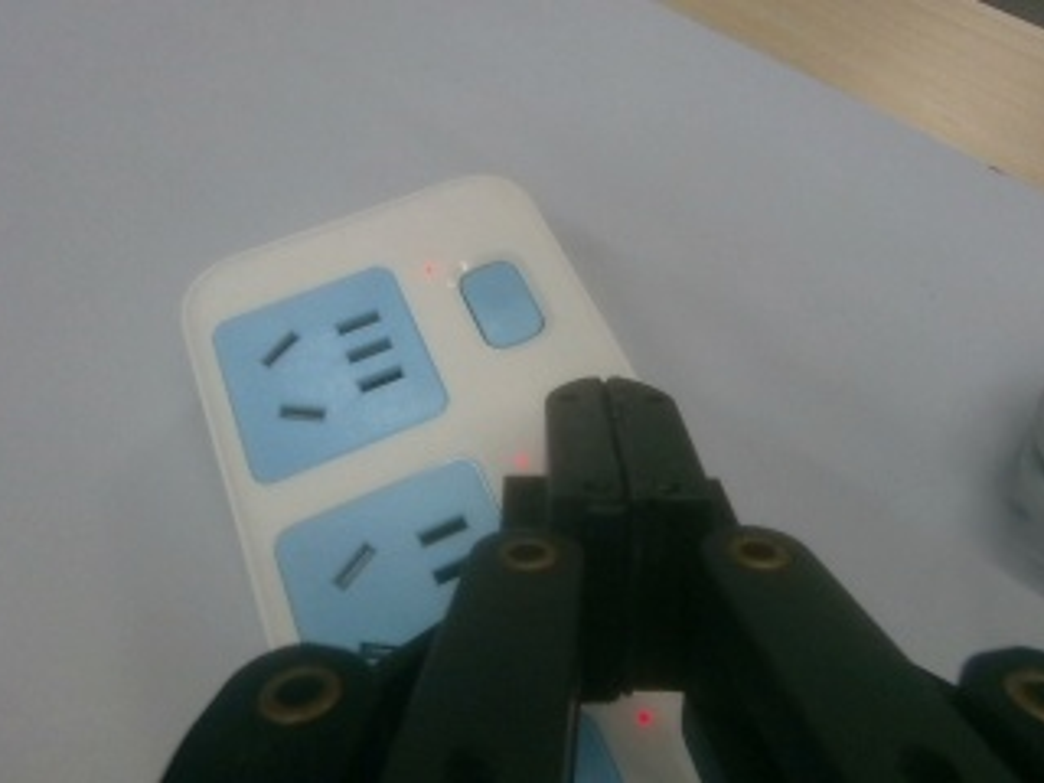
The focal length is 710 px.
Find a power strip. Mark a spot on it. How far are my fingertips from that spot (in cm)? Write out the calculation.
Where the fingertips would meet: at (596, 432), depth ≈ 11.2 cm
Power strip: at (389, 334), depth ≈ 12.7 cm
Forward = object depth - fingertip depth = 12.7 - 11.2 = 1.5 cm
Right of the fingertips ≈ -3.6 cm
Down from the fingertips ≈ -1.7 cm
Straight-line distance = sqrt(forward^2 + right^2 + down^2) = sqrt(1.5^2 + (-3.6)^2 + (-1.7)^2) = 4.3 cm
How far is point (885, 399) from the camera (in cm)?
15.4
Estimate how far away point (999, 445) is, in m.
0.149
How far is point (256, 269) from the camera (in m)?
0.134
